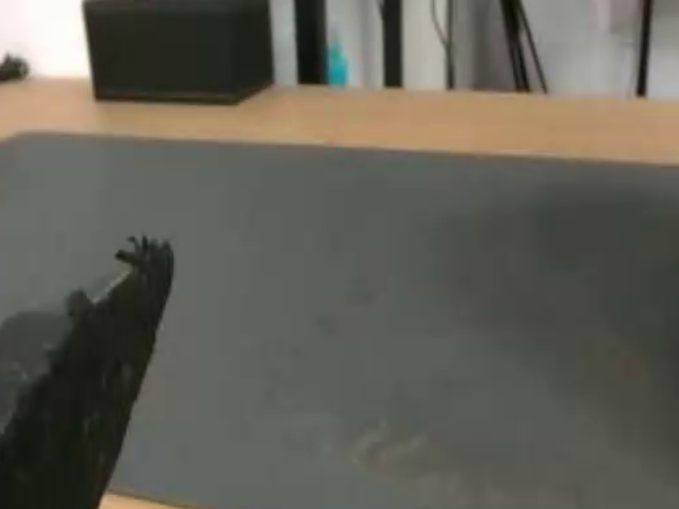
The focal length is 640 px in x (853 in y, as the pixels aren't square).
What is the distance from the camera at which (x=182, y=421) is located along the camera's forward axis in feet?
0.950

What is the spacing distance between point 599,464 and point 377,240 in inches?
8.51

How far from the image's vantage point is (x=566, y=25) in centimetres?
278.2

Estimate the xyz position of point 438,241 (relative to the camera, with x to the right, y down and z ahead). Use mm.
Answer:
(66, -7, 428)

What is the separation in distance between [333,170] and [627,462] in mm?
354

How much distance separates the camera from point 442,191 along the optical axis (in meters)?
0.503

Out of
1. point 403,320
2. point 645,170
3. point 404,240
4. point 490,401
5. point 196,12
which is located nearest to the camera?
point 490,401

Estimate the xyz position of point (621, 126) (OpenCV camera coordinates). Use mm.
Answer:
(286, -98, 633)

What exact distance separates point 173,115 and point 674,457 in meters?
0.640

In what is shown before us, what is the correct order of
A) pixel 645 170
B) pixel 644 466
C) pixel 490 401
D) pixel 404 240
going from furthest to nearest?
pixel 645 170 → pixel 404 240 → pixel 490 401 → pixel 644 466

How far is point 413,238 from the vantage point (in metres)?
0.434

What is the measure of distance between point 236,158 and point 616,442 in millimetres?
423

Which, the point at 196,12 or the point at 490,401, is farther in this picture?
the point at 196,12

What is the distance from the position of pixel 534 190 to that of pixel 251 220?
21.9cm

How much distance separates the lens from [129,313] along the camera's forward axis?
109 mm

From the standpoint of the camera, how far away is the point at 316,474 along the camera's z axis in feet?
0.847

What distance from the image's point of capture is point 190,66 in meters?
0.800

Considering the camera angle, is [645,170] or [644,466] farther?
[645,170]

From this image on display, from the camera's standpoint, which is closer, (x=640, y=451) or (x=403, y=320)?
(x=640, y=451)

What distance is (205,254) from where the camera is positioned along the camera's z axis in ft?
1.420

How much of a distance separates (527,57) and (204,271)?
265.6 centimetres

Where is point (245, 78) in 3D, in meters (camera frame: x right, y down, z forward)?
(-0.118, -0.167, 0.819)

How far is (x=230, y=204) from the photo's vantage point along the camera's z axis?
0.505 metres
